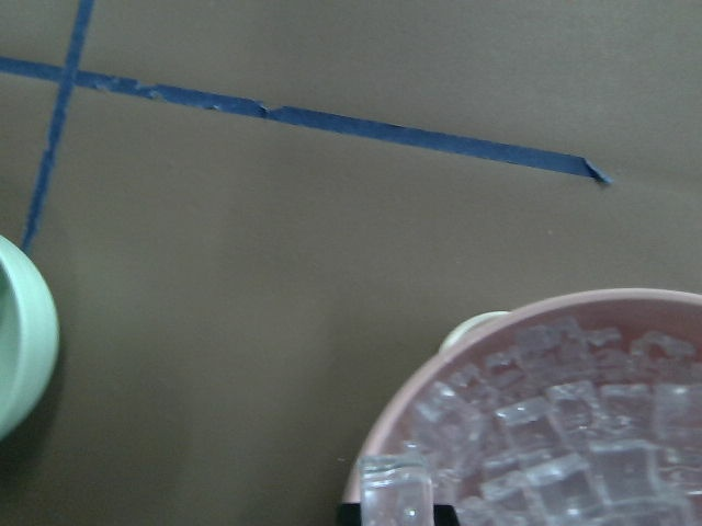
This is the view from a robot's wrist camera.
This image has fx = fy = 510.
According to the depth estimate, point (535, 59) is 0.278 metres from the camera.
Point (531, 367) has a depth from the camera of 0.216 metres.
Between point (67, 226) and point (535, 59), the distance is 0.290 metres.
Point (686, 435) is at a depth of 0.199 metres.
